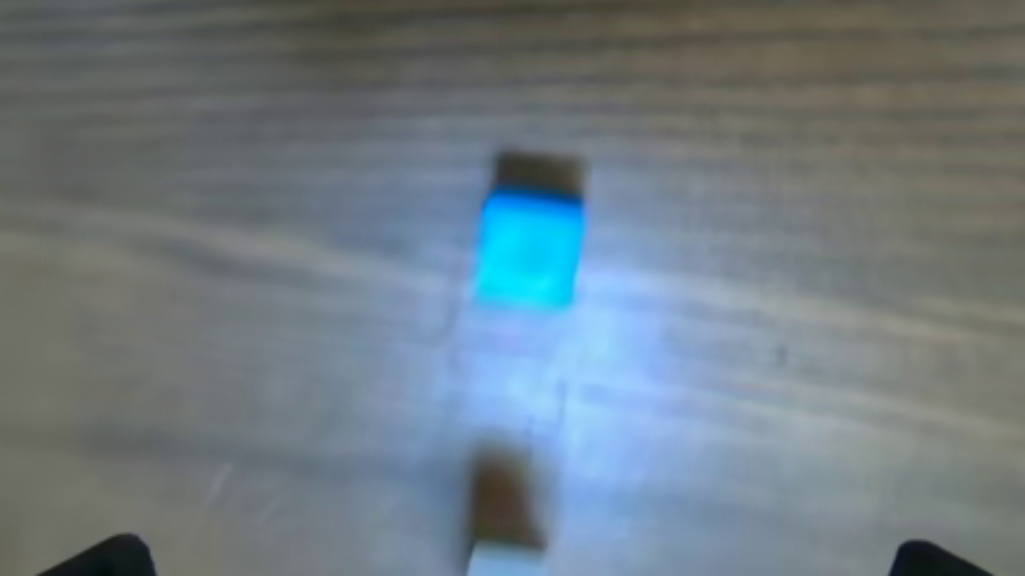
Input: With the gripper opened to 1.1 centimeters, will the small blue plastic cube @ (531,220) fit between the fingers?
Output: nope
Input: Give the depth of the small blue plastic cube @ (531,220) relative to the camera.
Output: Depth: 20.5 centimeters.
